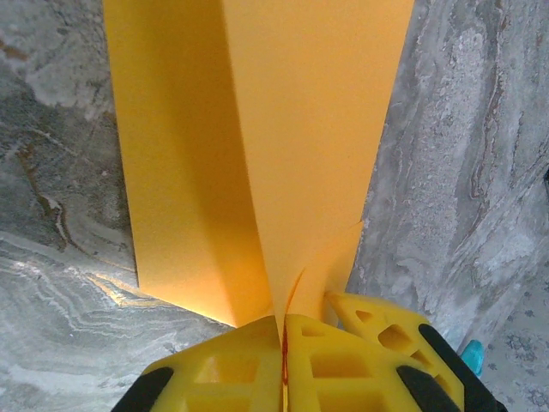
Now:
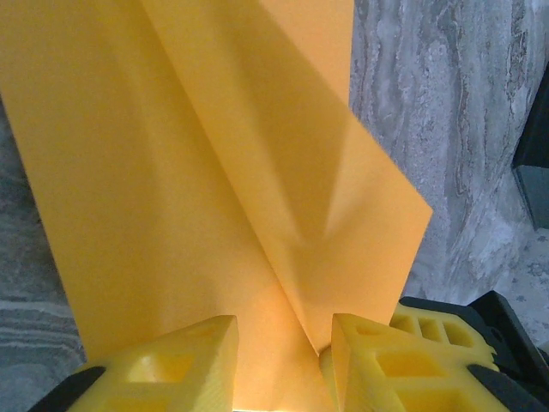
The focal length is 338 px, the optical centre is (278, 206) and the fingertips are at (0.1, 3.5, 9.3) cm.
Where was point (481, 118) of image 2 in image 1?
[515, 121]
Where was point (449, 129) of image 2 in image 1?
[472, 127]
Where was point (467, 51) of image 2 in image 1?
[509, 45]
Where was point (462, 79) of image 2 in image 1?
[498, 75]
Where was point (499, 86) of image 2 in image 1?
[545, 88]
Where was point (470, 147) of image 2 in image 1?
[495, 149]
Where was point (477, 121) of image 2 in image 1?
[509, 123]
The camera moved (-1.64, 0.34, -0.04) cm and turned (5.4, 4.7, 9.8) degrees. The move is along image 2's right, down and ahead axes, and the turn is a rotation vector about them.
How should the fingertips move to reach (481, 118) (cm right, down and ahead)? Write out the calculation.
Match in image 1: (515, 121)
Lens distortion: small
Without the rotation = (515, 121) rotated by (-5.4, -4.7, -9.8) degrees = (457, 124)
Shift in x = 457 - 481 = -24 px
Pixels from centre = 457 - 278 = 179 px
Depth = (focal length × move right - pixels from centre × move ahead) / shift = (338 × (-1.64) - 179 × (-0.04)) / (-24) = (-554.32 - (-7.16)) / (-24) = -547.16 / (-24) = 22.8 cm
Right of the camera ≈ 13.9 cm
Down from the camera ≈ -6.0 cm
From the fingertips = (right, down, depth) - fingertips = (13.9, -6.0, 22.8) - (0.1, 3.5, 9.3) = (13.8, -9.5, 13.5) cm
Would the fingertips close on that exact spot? no
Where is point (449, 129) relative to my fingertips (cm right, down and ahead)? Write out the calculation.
Match in image 1: (472, 127)
Lens distortion: small
Without the rotation = (472, 127) rotated by (-5.4, -4.7, -9.8) degrees = (421, 135)
Shift in x = 421 - 449 = -28 px
Pixels from centre = 421 - 278 = 143 px
Depth = (focal length × move right - pixels from centre × move ahead) / shift = (338 × (-1.64) - 143 × (-0.04)) / (-28) = (-554.32 - (-5.72)) / (-28) = -548.6 / (-28) = 19.6 cm
Right of the camera = (x - centre x) × depth / focal length = (449 - 278) × 19.6 / 338 = 9.9 cm
Down from the camera = (y - centre y) × depth / focal length = (129 - 206) × 19.6 / 338 = -4.5 cm
From the fingertips = (right, down, depth) - fingertips = (9.9, -4.5, 19.6) - (0.1, 3.5, 9.3) = (9.8, -8.0, 10.3) cm
Would the fingertips close on that exact spot? no
